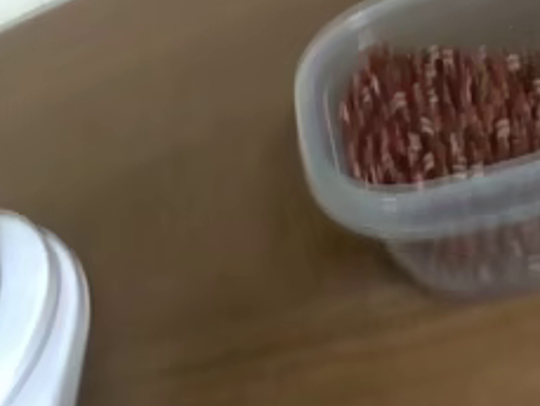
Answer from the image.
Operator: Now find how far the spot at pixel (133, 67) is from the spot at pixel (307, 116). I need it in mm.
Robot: 264
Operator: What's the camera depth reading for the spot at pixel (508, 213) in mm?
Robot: 226
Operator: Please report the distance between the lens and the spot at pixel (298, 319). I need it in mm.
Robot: 317
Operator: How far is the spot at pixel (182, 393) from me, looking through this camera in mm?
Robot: 315
